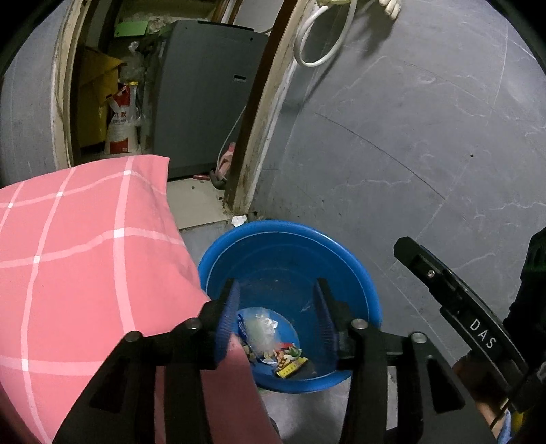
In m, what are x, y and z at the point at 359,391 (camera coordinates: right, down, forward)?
(0.024, 0.046, 0.043)

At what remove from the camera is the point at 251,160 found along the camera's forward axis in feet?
2.673

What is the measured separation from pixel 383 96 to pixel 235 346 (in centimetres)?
66.5

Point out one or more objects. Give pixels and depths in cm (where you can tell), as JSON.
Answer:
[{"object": "crumpled white paper", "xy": [239, 220]}, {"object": "blue plastic basin", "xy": [341, 260], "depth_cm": 34.9}, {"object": "pink checked cloth", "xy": [85, 256]}]

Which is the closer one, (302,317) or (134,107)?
(302,317)

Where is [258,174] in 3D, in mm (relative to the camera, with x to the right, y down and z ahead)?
(-69, -235, 858)

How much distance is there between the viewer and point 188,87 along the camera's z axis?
71.7 centimetres

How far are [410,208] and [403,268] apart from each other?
178 mm

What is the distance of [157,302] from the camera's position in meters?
0.117

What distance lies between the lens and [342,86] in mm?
545

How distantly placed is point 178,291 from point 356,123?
0.649m

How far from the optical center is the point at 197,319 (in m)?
0.079

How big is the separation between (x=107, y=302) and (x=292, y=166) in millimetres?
801

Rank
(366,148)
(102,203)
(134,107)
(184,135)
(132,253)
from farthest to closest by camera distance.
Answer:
1. (134,107)
2. (184,135)
3. (366,148)
4. (102,203)
5. (132,253)

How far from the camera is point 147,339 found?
0.216 ft

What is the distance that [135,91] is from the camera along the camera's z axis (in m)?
0.943

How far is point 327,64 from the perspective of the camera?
55.4 cm
